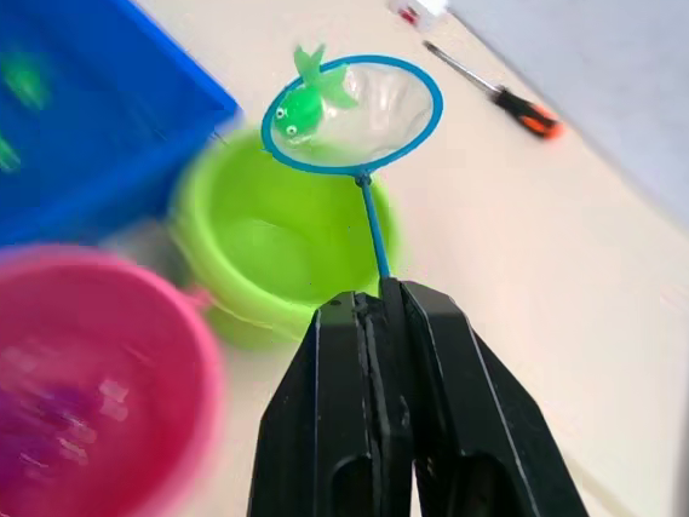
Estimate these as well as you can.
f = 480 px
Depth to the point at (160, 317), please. 8.2 in
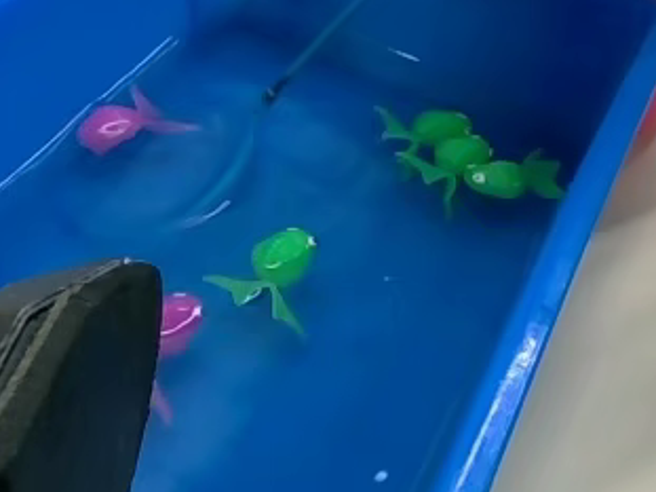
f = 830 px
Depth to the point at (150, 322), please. 3.8 in
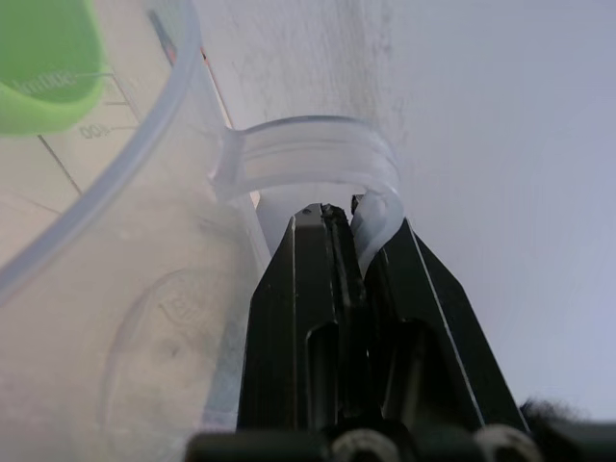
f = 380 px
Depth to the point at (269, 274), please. 2.6 in
